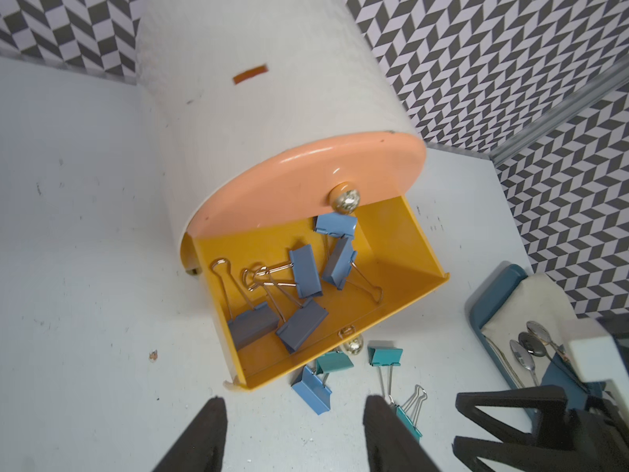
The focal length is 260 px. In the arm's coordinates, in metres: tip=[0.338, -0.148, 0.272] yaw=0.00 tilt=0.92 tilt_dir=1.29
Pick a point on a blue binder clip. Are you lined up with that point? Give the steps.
Blue binder clip: pixel (256, 321)
Where the gripper would land if it went straight down: (232, 388)
Error right in the image ≈ 0.028 m
Error up in the image ≈ 0.050 m
Image right, in the arm's axes = (cos(yaw), sin(yaw)) = (cos(0.00), sin(0.00)) = (1.000, 0.000)
Image up, in the arm's axes = (-sin(yaw), cos(yaw)) = (0.000, 1.000)
Move = error right × image right + error up × image up = 0.028 × (1.000, 0.000) + 0.050 × (0.000, 1.000) = (0.028, 0.050) m
Target = tip + move = (0.338, -0.148) + (0.028, 0.050) = (0.366, -0.098) m
Distance to move = √(0.028² + 0.050²) = 0.057 m
Lined up (within 0.02 m)? 0.057 ≥ 0.02, so no
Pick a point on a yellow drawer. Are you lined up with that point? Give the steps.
Yellow drawer: pixel (398, 262)
Where the gripper would land if it went straight down: (232, 388)
Error right in the image ≈ 0.189 m
Error up in the image ≈ 0.120 m
Image right, in the arm's axes = (cos(yaw), sin(yaw)) = (cos(0.00), sin(0.00)) = (1.000, 0.000)
Image up, in the arm's axes = (-sin(yaw), cos(yaw)) = (0.000, 1.000)
Move = error right × image right + error up × image up = 0.189 × (1.000, 0.000) + 0.120 × (0.000, 1.000) = (0.189, 0.120) m
Target = tip + move = (0.338, -0.148) + (0.189, 0.120) = (0.527, -0.028) m
Distance to move = √(0.189² + 0.120²) = 0.224 m
Lined up (within 0.02 m)? 0.224 ≥ 0.02, so no
